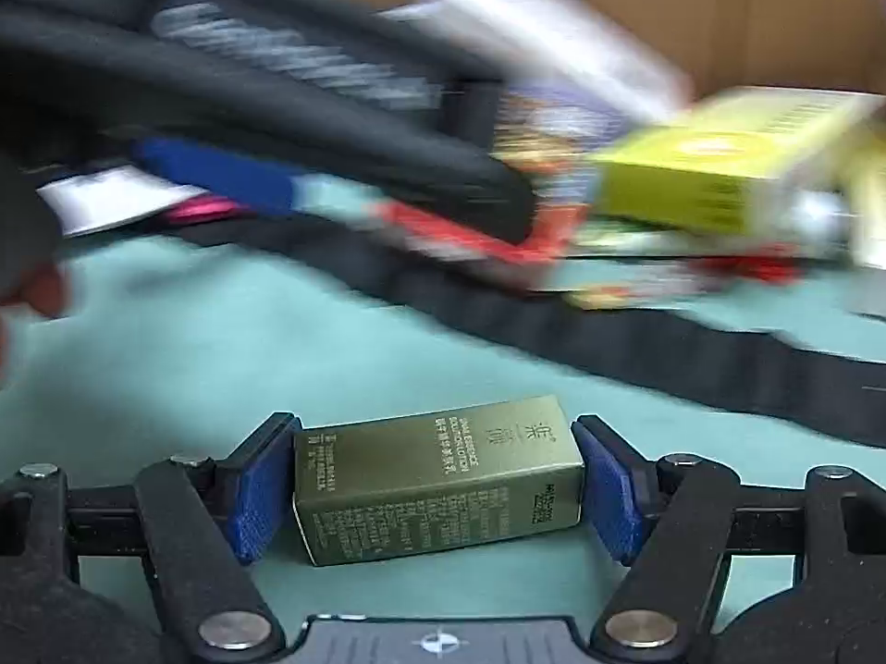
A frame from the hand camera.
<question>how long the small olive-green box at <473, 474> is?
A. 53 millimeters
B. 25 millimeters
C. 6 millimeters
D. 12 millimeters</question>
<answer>A</answer>
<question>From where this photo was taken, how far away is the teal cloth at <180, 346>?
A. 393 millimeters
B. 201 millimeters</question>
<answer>B</answer>
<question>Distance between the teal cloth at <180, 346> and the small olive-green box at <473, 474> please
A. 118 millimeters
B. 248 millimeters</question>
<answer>A</answer>
